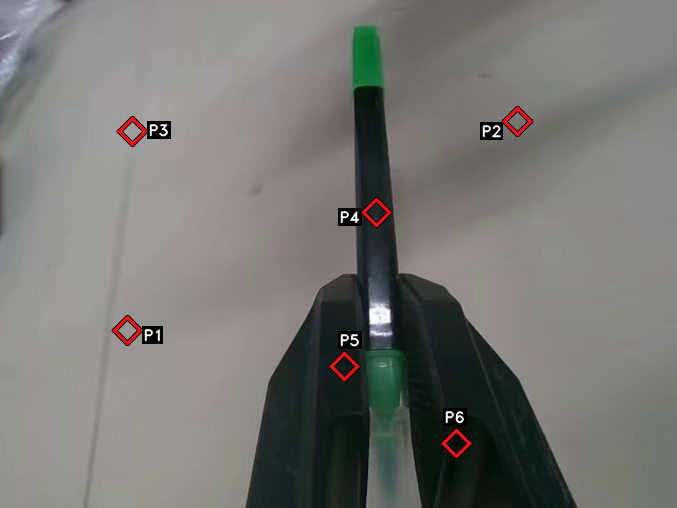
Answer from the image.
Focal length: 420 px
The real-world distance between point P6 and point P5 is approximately 2.0 cm.
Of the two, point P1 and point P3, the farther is point P3.
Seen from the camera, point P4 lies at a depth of 10.2 cm.
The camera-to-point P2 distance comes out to 15.5 cm.
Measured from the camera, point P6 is 6.1 cm away.
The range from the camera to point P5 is 6.6 cm.
